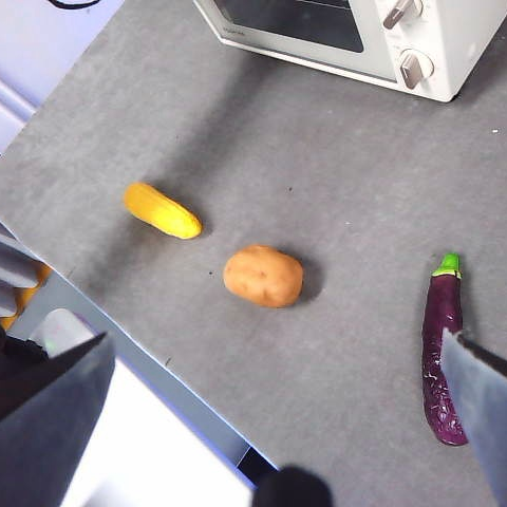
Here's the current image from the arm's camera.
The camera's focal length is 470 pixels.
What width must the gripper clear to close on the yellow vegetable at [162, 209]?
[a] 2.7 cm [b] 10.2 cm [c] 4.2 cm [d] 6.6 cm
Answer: c
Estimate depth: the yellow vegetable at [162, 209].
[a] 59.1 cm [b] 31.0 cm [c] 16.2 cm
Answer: a
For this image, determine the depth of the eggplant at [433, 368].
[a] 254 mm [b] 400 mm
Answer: b
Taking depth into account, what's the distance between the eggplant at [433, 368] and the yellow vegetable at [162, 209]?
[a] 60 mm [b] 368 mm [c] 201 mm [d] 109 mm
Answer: b
